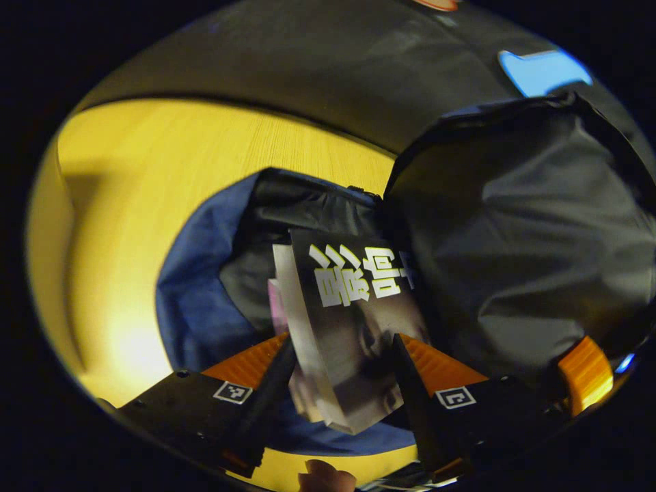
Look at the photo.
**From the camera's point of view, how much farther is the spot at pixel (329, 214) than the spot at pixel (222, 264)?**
approx. 0.043 m

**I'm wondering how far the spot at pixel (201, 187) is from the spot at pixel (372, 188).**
approx. 0.261 m

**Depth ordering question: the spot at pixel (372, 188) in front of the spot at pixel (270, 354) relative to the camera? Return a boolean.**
false

